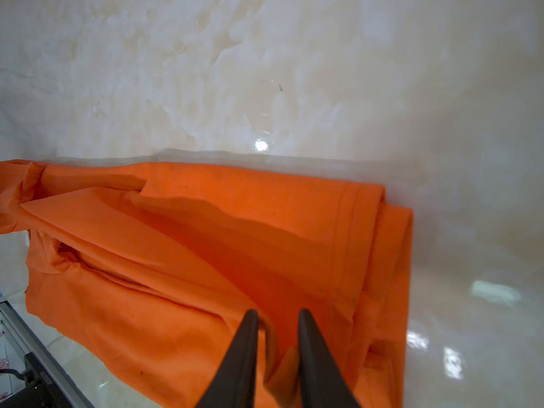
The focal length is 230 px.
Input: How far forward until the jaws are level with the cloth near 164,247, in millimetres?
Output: roughly 67 millimetres
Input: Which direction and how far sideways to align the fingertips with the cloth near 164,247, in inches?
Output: 3.2 inches to the left
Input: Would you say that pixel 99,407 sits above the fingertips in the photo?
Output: no
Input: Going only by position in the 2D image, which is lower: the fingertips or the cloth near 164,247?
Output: the fingertips
